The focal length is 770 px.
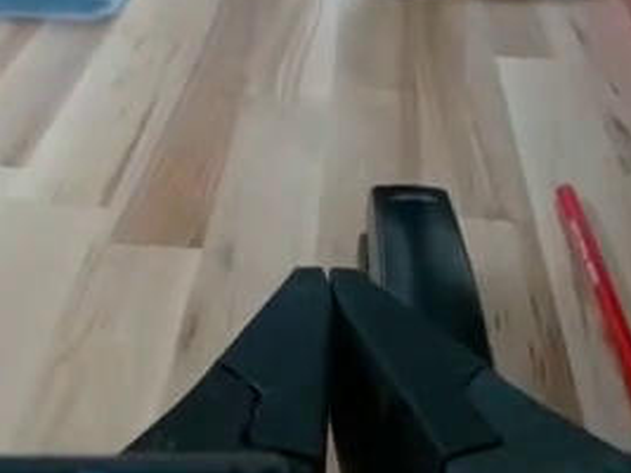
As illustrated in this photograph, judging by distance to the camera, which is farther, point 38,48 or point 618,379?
point 38,48

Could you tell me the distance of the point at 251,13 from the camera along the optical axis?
0.468 metres

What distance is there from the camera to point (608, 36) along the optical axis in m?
0.454

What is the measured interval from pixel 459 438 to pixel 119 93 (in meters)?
0.360

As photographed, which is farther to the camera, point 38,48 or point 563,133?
point 38,48

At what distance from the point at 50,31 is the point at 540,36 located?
0.955ft

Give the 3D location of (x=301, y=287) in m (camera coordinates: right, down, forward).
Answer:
(-0.002, 0.006, 0.098)

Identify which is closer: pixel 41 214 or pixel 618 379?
pixel 618 379

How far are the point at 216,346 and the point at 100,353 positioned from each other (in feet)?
0.130

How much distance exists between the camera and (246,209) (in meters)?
0.324

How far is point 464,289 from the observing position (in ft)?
0.749

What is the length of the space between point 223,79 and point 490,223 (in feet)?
0.548

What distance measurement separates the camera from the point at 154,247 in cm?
30.4

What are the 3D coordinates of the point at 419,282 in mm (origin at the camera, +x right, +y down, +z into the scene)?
(30, 13, 229)

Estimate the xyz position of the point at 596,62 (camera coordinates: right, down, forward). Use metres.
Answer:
(0.155, -0.097, 0.428)

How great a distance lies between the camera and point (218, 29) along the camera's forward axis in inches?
17.71

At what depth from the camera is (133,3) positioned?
0.477m

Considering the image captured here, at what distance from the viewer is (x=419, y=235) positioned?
24.9 cm

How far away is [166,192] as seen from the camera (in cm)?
33.0

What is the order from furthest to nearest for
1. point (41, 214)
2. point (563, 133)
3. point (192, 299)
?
point (563, 133) → point (41, 214) → point (192, 299)

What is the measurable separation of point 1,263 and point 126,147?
0.286 ft

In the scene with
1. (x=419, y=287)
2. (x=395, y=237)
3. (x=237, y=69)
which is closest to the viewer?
(x=419, y=287)
